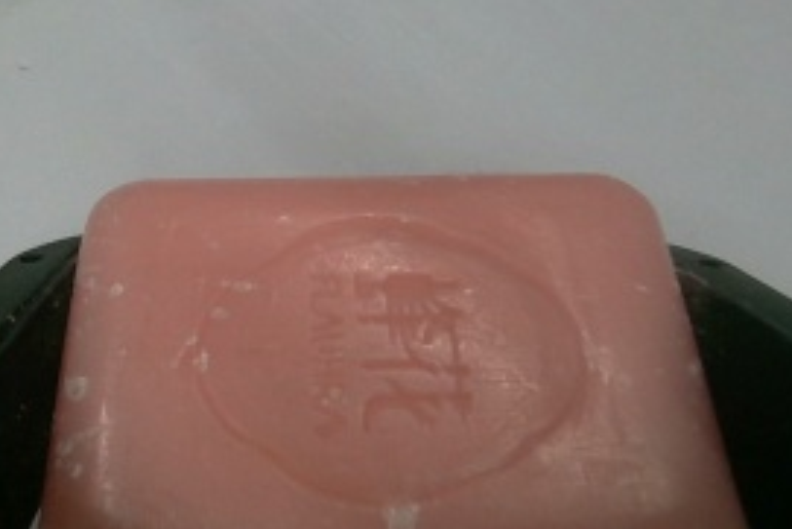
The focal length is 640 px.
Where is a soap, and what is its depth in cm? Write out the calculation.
Location: (387, 404)
Opposite edges: (59, 388), (705, 388)
Apparent span = 705 - 59 = 646 px
Real span ≈ 7.2 cm
Depth = focal length * real span / apparent span = 640 * 7.2 / 646 = 7.1 cm
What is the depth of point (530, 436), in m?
0.064
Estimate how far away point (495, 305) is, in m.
0.071
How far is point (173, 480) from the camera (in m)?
0.063
